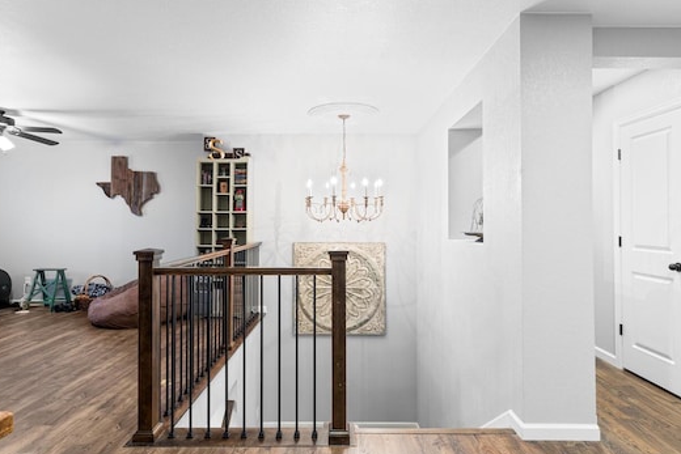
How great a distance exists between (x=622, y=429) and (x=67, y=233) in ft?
22.6

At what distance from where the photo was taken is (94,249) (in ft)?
22.2

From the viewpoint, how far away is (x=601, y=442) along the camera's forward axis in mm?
2689

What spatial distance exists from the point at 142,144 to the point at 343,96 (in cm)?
371

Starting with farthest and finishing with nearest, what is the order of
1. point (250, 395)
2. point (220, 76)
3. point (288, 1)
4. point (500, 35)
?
1. point (250, 395)
2. point (220, 76)
3. point (500, 35)
4. point (288, 1)

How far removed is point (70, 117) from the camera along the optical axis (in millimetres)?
5160

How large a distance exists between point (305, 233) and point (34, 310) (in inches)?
154

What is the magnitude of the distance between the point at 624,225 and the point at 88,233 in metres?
6.58

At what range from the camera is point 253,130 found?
5840 millimetres

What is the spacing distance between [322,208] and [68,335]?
322cm

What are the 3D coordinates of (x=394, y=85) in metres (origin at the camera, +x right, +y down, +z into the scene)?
(0.45, -1.18, 3.98)

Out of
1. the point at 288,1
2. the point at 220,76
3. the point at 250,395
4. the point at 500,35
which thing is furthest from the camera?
the point at 250,395

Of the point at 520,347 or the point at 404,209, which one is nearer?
the point at 520,347

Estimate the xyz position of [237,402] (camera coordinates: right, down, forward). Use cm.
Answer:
(-114, 195, 534)

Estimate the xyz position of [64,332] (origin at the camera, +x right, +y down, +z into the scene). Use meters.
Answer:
(-3.06, 1.18, 5.30)

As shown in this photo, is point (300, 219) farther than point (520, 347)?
Yes

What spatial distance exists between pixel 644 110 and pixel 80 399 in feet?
15.7

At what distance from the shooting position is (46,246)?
22.3 ft

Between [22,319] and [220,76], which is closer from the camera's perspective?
[220,76]

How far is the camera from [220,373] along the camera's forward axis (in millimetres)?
4205

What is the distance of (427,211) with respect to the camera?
5.47m

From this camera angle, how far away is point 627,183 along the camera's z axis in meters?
4.13

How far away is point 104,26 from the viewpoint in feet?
9.17
